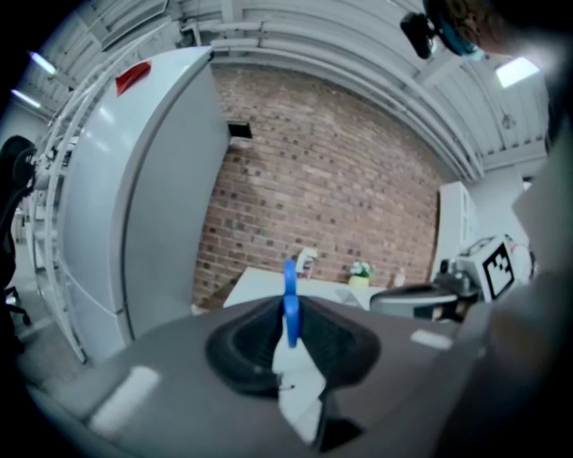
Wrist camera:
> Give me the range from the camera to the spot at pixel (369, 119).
about 91.5 centimeters
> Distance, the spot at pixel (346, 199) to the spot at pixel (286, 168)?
about 44.5 centimeters
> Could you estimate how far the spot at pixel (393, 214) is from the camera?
about 93.0 centimeters
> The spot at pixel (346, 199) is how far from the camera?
about 86.8 centimeters
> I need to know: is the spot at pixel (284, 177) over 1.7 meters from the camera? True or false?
false
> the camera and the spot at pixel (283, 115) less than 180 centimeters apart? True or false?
true
